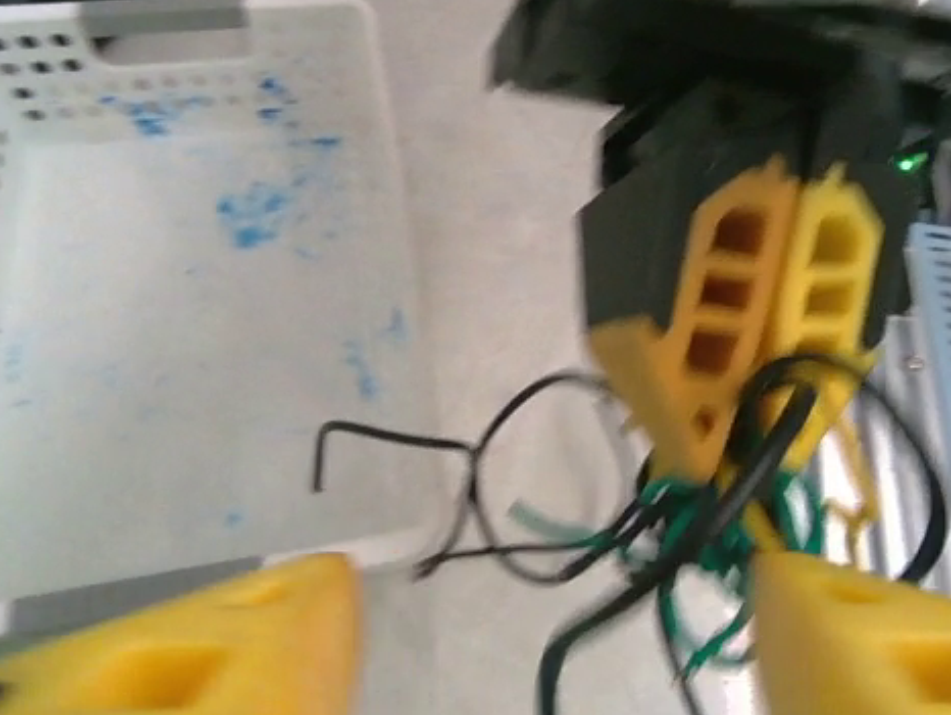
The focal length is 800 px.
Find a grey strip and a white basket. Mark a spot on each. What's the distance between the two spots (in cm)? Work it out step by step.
Grey strip: at (94, 603), depth ≈ 26.1 cm
White basket: at (162, 276), depth ≈ 41.5 cm
Difference in the image plane ≈ 12.2 cm
Depth difference = 41.5 - 26.1 = 15.4 cm
Distance = √(difference in the image plane² + depth difference²) = √(12.2² + 15.4²) = 19.6 cm
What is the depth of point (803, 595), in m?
0.078
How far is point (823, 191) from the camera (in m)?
0.153
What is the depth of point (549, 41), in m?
0.150
